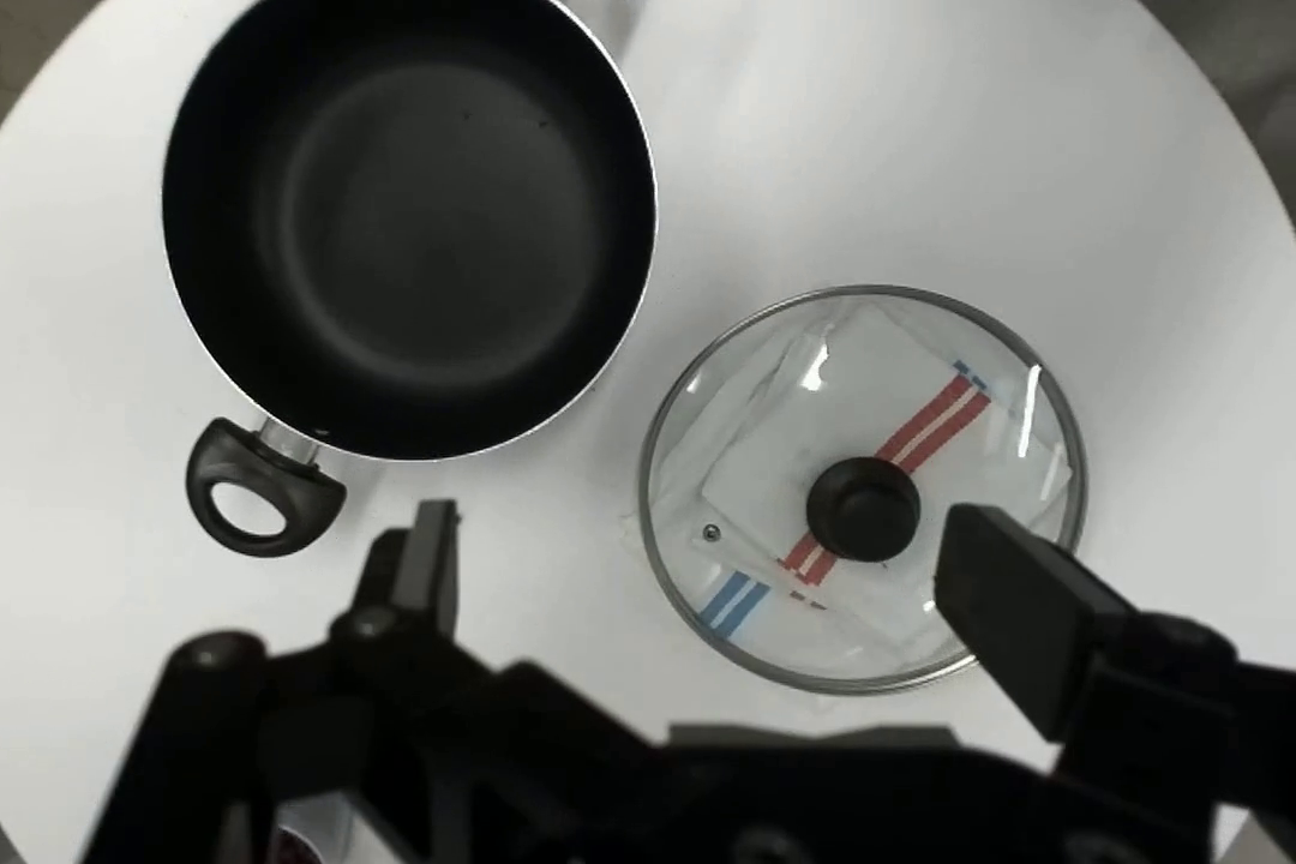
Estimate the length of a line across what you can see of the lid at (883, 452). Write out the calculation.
True span ≈ 26.7 cm
Opposite edges: (710, 644), (1000, 324)
Apparent span = √((1000 − 710)² + (644 − 324)²) = 432 px
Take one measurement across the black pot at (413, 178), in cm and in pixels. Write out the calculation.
True span ≈ 25.4 cm
Opposite edges: (176, 286), (653, 244)
Apparent span = √((653 − 176)² + (286 − 244)²) = 479 px
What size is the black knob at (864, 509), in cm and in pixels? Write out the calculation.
True span ≈ 6.0 cm
Opposite edges: (807, 509), (919, 509)
Apparent span = 919 − 807 = 112 px
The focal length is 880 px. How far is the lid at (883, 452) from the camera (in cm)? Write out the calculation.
Distance = focal length × true span / apparent span = 880 × 26.7 / 432 = 54.4 cm
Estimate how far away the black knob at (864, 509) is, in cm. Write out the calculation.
Distance = focal length × true span / apparent span = 880 × 6.0 / 112 = 47.1 cm
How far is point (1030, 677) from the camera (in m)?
0.13
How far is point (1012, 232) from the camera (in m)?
0.52
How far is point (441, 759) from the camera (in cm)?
9.6
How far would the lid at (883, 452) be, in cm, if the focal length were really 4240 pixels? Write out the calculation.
Distance = focal length × true span / apparent span = 4240 × 26.7 / 432 = 262.1 cm
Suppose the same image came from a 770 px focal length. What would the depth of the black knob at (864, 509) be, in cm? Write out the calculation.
Distance = focal length × true span / apparent span = 770 × 6.0 / 112 = 41.2 cm
